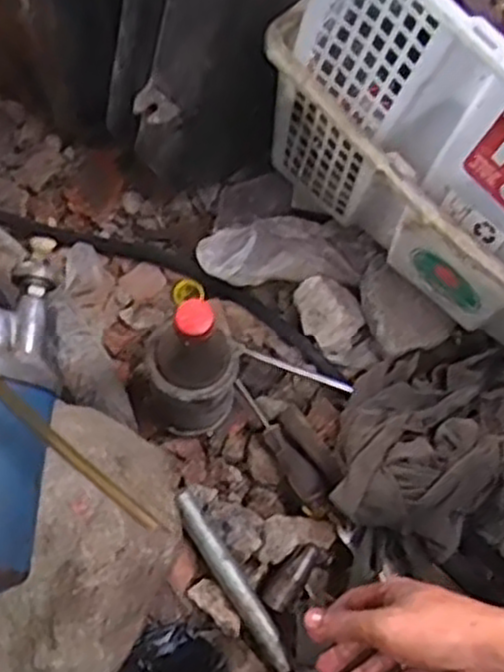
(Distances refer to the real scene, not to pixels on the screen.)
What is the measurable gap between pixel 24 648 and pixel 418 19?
50.6 centimetres

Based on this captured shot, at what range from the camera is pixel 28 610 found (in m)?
0.491

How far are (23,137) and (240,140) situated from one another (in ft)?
0.961

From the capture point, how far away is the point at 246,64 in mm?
697

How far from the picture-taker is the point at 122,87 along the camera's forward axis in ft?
2.502

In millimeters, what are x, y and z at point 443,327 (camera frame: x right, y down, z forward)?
(194, -5, 801)

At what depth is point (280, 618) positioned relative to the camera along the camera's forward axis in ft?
2.114

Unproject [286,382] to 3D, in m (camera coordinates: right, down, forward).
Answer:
(0.035, 0.050, 0.785)

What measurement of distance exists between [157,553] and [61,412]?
15.1 cm

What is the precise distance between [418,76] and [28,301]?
33.6 centimetres

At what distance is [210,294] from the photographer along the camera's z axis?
2.754 ft

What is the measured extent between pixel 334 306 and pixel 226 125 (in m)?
0.198

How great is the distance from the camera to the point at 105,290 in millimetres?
831

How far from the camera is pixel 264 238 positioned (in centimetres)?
81.0

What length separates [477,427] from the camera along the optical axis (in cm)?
67.4

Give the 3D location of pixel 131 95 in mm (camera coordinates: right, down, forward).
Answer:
(-111, -218, 760)

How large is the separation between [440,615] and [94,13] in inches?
24.69

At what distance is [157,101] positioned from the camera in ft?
2.425

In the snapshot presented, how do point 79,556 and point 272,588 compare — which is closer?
point 79,556
